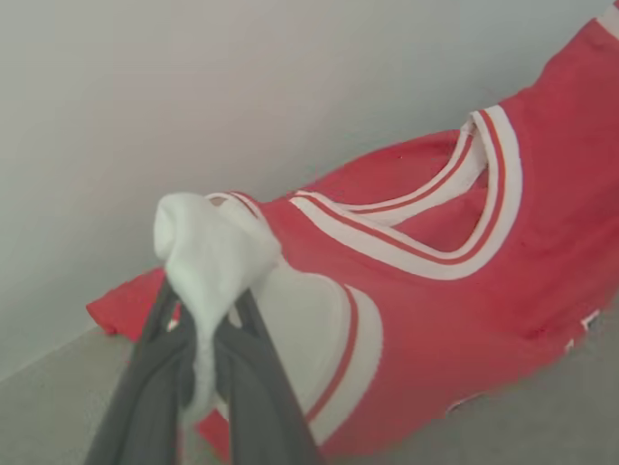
(1) What distance separates the surface at (40, 312) from the camera?
(a) 83.4 cm (b) 39.7 cm
Solution: (b) 39.7 cm
(2) How far is the surface at (232, 37) from me, looking through this camera?
(a) 35.2 cm (b) 138.4 cm (c) 69.8 cm
Solution: (a) 35.2 cm
(3) The surface at (135, 73) nearer to the lens than the surface at (135, 224)?
(a) Yes (b) No
Solution: (a) Yes
(4) camera to the surface at (409, 10) distance pls
(a) 409.9 cm (b) 43.2 cm (c) 91.4 cm (d) 193.5 cm
Solution: (b) 43.2 cm
(5) By what amount is the surface at (32, 204) deeper than the surface at (88, 11)?
(a) 2.5 cm (b) 5.3 cm
Solution: (b) 5.3 cm
